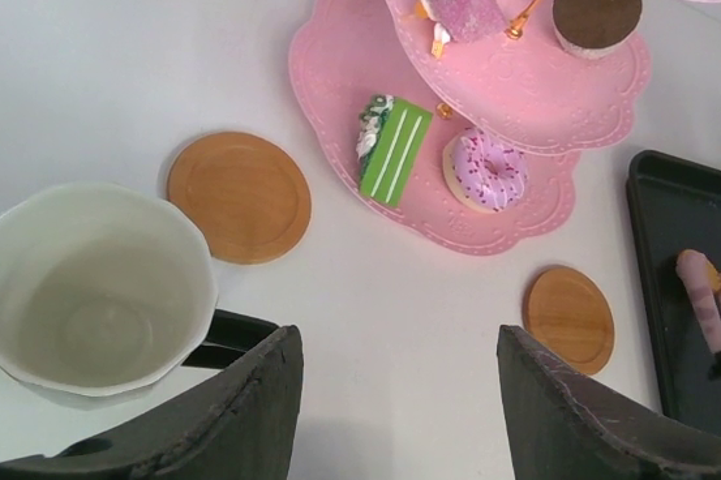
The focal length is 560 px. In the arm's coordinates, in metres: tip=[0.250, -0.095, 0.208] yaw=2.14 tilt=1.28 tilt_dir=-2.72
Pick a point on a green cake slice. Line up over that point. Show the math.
Green cake slice: at (408, 119)
Spot straight below the gripper: (246, 418)
Offset right in the image ≈ 0.080 m
Offset up in the image ≈ 0.196 m
Image right, in the arm's axes = (cos(yaw), sin(yaw)) = (cos(2.14), sin(2.14)) = (-0.539, 0.842)
Image up, in the arm's axes = (-sin(yaw), cos(yaw)) = (-0.842, -0.539)
Move = offset right × image right + offset up × image up = 0.080 × (-0.539, 0.842) + 0.196 × (-0.842, -0.539) = (-0.208, -0.038) m
Goal = tip + move = (0.250, -0.095) + (-0.208, -0.038) = (0.042, -0.133) m
Length of the move = √((-0.208)² + (-0.038)²) = 0.211 m
Already lined up (within 0.02 m)? 0.211 ≥ 0.02, so no
